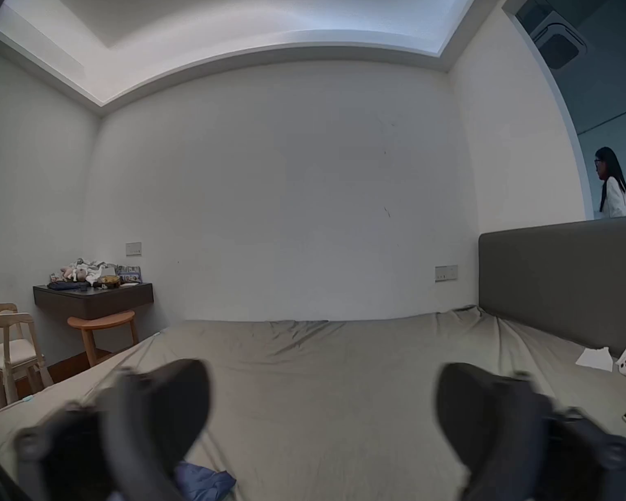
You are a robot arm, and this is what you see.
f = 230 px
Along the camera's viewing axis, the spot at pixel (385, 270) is 1.35 m out.
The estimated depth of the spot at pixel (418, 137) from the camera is 1.35 m.
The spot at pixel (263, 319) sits 1.38 m from the camera.
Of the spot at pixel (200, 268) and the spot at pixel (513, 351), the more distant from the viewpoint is the spot at pixel (200, 268).
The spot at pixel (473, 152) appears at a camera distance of 1.29 m.
